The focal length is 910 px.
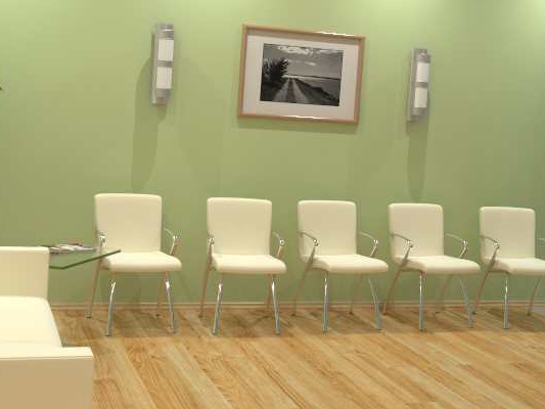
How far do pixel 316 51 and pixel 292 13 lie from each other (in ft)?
1.12

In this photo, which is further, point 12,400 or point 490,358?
point 490,358

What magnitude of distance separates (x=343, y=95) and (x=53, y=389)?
4.54m

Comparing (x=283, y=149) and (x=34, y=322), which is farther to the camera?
(x=283, y=149)

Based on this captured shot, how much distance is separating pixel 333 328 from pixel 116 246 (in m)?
1.68

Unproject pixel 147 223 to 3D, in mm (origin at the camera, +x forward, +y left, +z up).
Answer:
(6550, 897, -135)

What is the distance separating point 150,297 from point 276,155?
1.43m

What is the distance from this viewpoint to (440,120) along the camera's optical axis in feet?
24.2

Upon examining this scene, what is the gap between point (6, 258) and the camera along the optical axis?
15.8ft

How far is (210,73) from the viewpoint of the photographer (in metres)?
6.75

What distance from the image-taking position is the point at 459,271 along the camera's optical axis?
267 inches

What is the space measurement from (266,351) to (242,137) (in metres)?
1.76

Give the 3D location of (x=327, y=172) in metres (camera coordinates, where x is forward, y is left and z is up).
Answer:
(7.14, -0.44, 0.25)

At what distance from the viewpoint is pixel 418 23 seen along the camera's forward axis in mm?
7215

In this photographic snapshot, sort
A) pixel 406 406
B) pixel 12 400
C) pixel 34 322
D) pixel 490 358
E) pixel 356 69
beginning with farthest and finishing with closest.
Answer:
pixel 356 69 → pixel 490 358 → pixel 406 406 → pixel 34 322 → pixel 12 400

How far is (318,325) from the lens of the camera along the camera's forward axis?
22.0 ft

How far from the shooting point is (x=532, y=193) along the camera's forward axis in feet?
25.4

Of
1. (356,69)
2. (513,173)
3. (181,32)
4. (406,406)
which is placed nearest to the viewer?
(406,406)

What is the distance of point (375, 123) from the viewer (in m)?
7.21

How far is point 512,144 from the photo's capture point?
762cm

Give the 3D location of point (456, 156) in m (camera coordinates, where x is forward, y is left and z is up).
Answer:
(7.47, -1.52, 0.39)

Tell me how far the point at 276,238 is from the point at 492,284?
2003 millimetres
